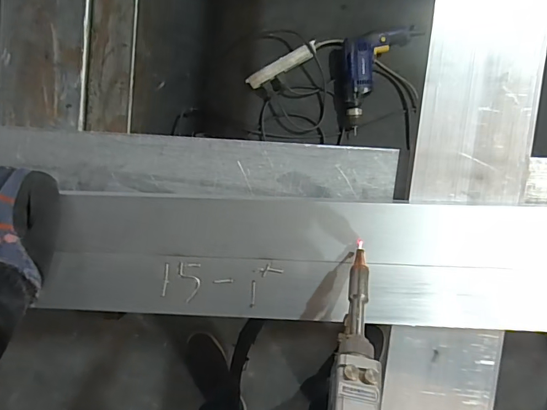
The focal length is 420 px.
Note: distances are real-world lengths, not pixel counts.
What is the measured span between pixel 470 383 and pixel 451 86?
1.052 feet

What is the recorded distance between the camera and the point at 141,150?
19.11 inches

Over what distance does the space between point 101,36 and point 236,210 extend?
30.5cm

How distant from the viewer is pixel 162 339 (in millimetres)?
1171

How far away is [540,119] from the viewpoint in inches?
43.57

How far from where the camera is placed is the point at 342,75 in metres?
1.044

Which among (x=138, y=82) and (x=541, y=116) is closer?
(x=138, y=82)

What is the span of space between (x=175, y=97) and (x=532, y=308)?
91.8 centimetres

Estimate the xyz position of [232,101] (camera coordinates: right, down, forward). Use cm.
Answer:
(-10.6, -27.2, 108.9)

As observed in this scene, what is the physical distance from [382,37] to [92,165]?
0.807 meters

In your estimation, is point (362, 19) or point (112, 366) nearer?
point (362, 19)

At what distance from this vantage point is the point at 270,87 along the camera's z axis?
1.074 metres

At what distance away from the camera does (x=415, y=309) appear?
17.23 inches

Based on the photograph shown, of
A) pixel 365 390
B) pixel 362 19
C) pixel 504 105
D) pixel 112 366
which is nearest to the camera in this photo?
pixel 365 390

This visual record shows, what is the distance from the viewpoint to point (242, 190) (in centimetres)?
48.3

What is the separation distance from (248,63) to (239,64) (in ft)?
0.076

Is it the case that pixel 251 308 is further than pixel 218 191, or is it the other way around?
pixel 218 191

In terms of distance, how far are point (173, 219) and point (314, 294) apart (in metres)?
0.162

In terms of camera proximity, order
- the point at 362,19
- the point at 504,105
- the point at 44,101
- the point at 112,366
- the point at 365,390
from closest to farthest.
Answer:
1. the point at 365,390
2. the point at 504,105
3. the point at 44,101
4. the point at 362,19
5. the point at 112,366

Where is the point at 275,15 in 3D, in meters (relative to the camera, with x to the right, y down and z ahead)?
(0.005, -0.488, 1.058)

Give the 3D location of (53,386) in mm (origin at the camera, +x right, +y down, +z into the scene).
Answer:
(-619, 508, 1220)

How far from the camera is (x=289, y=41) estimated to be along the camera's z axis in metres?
1.058

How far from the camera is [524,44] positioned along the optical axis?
0.424m
